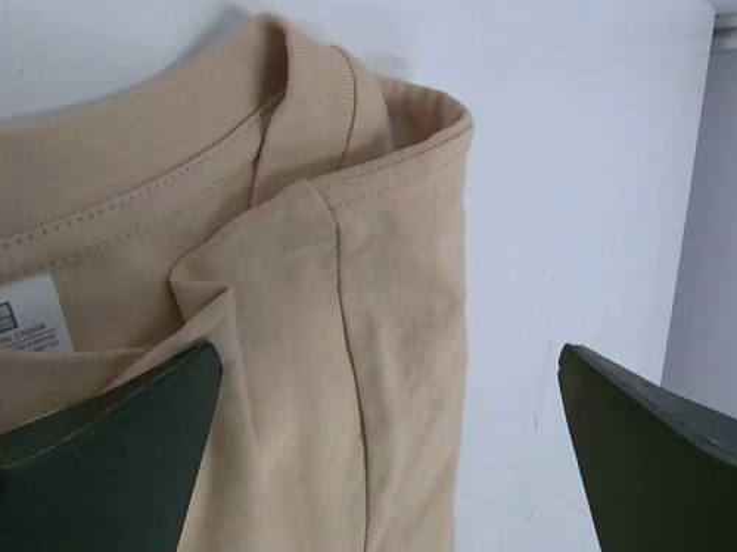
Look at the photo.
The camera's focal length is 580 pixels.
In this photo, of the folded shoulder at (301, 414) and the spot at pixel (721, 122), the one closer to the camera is the folded shoulder at (301, 414).
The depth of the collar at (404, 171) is 175 millimeters.
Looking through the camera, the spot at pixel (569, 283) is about 326 millimeters away.
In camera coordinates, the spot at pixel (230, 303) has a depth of 146 millimeters.
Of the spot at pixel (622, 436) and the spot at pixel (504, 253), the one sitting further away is the spot at pixel (504, 253).
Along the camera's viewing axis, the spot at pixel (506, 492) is 305 millimeters out.
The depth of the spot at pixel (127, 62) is 129 millimeters.
